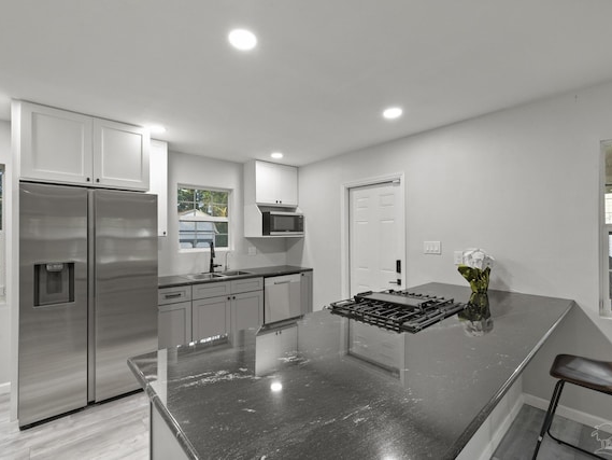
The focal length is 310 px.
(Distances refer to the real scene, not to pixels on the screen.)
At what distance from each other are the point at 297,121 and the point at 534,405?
3.05 metres

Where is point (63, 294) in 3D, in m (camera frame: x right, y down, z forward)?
(-1.89, 0.51, 2.40)

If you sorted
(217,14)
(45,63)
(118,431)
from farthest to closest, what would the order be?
(118,431)
(45,63)
(217,14)

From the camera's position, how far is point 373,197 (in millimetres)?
3624

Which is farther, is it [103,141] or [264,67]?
[103,141]

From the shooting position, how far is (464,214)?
9.16 ft

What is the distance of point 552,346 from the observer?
2.29 metres

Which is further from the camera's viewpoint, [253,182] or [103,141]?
[253,182]

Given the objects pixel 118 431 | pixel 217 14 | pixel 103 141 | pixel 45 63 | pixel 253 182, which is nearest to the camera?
pixel 217 14

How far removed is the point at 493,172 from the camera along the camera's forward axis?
2.61 meters

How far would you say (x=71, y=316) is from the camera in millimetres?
2403

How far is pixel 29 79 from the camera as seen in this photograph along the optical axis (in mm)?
2010

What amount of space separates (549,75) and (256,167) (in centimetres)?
311

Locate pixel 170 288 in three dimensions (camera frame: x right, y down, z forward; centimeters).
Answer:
(-137, 59, 309)

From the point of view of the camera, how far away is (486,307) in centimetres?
202

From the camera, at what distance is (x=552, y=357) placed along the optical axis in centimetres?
230

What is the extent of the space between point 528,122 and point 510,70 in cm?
68

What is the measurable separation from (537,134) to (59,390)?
13.8ft

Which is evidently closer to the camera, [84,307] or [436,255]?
[84,307]

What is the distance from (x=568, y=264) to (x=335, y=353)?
6.78 feet

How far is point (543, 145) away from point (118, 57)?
9.84 feet

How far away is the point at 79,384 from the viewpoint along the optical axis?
8.00 feet

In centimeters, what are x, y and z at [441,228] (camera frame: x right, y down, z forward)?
(131, -1, 294)
